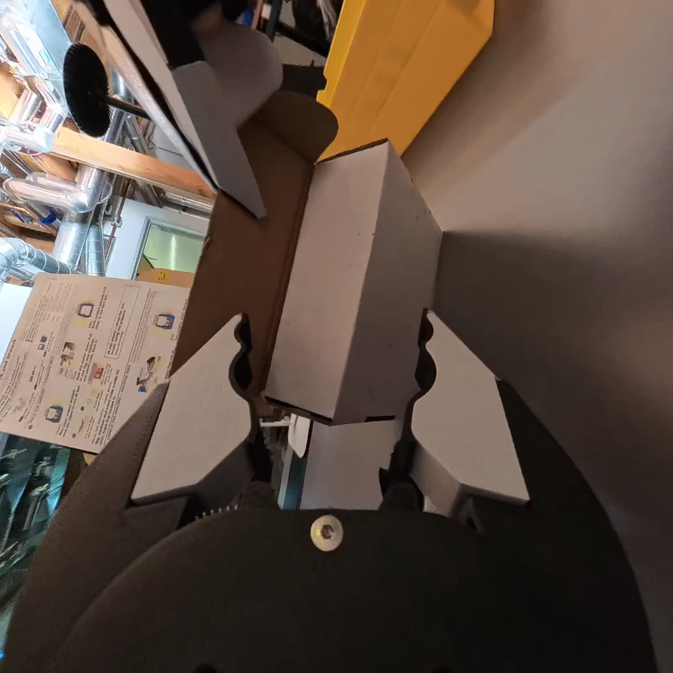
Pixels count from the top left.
Operator: Tell me if the lid at (251, 277) is farther away than the surface at (364, 82).
(A) Yes
(B) No
Robot: (B)
Operator: Looking at this photo, is the surface at (416, 9) or the surface at (128, 602) farther from where the picture was taken?
(A) the surface at (128, 602)
(B) the surface at (416, 9)
Robot: (B)
Operator: does the surface at (556, 251) exceed 9 inches in distance from the camera
(A) No
(B) Yes
Robot: (A)
Operator: Less than 8 inches between the lens and the surface at (210, 75)?
(A) No
(B) Yes
Robot: (B)
Operator: depth of the surface at (459, 243)
(A) 8.3 inches
(B) 12.6 inches
Robot: (A)
Operator: Camera distance of the surface at (586, 65)?
(A) 12.2 inches
(B) 8.3 inches
(C) 3.9 inches
(D) 5.7 inches
Robot: (D)
